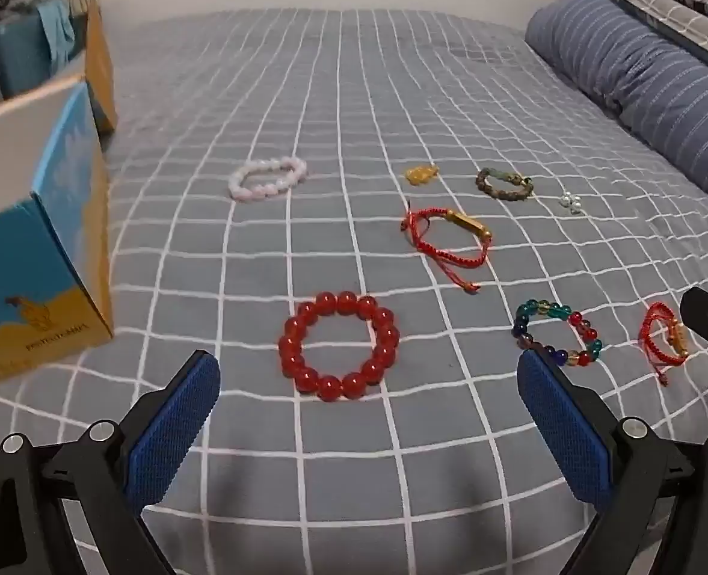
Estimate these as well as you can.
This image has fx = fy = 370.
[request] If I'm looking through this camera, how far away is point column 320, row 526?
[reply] roughly 5.7 inches
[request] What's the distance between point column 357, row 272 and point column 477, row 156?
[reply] roughly 9.4 inches
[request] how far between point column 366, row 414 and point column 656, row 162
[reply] roughly 24.3 inches
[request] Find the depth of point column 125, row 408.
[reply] roughly 6.8 inches
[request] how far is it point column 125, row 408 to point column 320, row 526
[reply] roughly 4.9 inches
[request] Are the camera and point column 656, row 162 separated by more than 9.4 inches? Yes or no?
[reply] yes
